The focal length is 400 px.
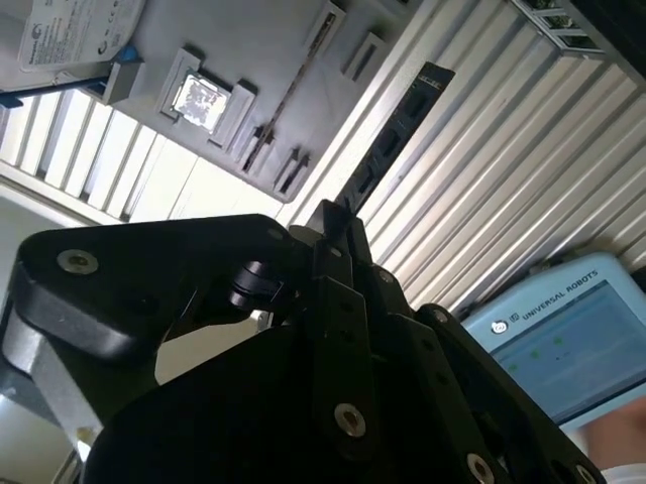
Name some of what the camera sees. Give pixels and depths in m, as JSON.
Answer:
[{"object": "tray", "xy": [253, 61], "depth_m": 0.308}]

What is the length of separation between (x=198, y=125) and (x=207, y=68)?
0.045 m

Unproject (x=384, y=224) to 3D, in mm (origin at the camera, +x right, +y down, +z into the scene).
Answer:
(59, -16, 384)

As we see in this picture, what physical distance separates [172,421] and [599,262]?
1.374 feet

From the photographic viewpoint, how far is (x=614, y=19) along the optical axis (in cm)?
18.0

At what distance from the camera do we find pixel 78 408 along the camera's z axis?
0.204ft

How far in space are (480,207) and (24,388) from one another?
36.9 centimetres

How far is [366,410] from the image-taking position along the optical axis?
66 millimetres

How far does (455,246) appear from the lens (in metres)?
0.395

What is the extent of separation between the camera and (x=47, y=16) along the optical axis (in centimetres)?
20.0

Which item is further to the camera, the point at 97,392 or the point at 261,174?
the point at 261,174

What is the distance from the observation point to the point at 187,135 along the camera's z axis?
1.092 feet

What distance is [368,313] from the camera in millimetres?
111

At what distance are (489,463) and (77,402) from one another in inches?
2.64

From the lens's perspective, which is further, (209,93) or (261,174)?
(261,174)

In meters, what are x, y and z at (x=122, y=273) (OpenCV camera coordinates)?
(-0.038, 0.006, 0.075)

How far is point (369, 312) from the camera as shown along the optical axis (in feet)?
0.365

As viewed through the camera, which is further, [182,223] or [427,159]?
[427,159]
